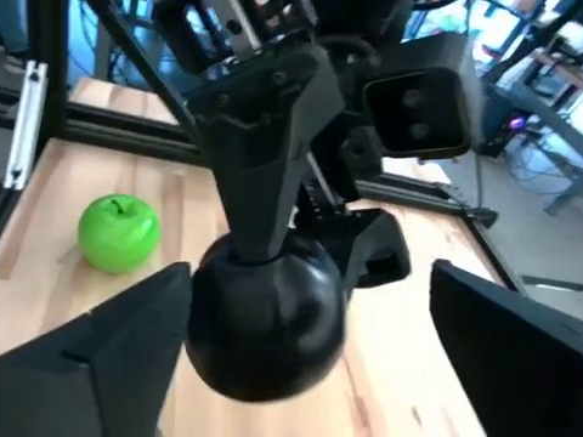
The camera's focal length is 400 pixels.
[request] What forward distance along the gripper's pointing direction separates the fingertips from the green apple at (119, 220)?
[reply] Still 278 mm.
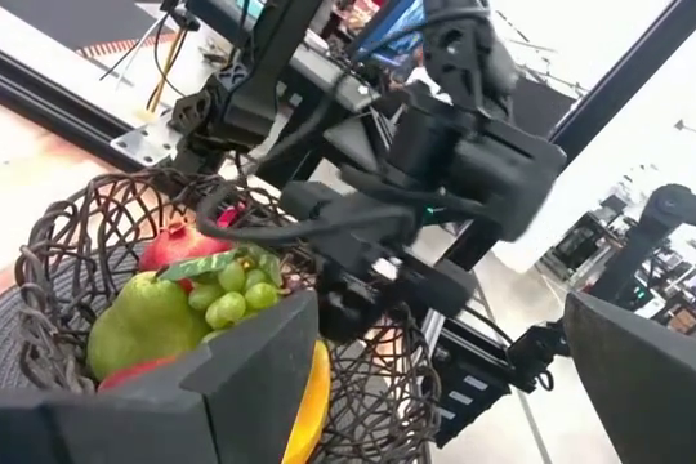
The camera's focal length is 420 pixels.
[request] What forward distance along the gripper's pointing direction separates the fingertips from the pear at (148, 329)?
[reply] Still 137 mm.
